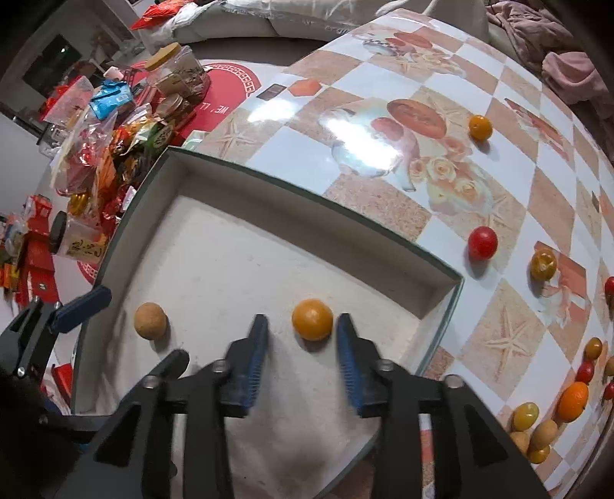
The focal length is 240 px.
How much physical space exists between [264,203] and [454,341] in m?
0.15

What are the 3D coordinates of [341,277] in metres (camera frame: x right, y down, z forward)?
(0.023, 0.009, 0.133)

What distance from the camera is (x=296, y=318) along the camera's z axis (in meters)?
0.12

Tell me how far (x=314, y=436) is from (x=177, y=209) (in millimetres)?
188

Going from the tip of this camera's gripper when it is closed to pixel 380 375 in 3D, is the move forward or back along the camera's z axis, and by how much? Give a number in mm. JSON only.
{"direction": "back", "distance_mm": 57}

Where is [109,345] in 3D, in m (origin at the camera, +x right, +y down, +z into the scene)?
(-0.176, 0.077, 0.154)

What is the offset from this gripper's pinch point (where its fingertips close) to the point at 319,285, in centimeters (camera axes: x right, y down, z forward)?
(1.0, -2.3, 0.5)

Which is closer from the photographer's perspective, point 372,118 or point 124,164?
point 372,118

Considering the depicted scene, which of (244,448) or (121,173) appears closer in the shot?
(244,448)

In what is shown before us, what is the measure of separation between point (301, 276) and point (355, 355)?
0.06 metres

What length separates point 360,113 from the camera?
15.6 cm

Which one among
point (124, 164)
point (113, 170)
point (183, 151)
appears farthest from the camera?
point (124, 164)

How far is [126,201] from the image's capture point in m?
0.37

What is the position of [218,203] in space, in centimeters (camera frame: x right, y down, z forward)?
(-6.0, -4.2, 15.9)

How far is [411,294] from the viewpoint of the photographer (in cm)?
12.4

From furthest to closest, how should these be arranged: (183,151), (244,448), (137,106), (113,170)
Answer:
(137,106) > (113,170) > (183,151) > (244,448)

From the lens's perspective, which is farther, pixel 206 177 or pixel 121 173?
pixel 121 173

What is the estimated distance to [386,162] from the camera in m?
0.14

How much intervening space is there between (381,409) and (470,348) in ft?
0.30

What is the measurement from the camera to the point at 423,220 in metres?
0.13

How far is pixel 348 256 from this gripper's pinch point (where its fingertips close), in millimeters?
48

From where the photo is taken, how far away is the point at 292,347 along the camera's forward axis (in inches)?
5.07

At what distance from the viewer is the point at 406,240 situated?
0.327 feet

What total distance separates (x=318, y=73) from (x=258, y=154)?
0.11 meters

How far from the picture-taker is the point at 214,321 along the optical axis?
0.458ft

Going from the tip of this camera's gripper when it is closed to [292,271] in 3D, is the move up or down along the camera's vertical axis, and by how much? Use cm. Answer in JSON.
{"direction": "up", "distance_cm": 3.1}

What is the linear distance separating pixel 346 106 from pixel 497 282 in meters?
0.17
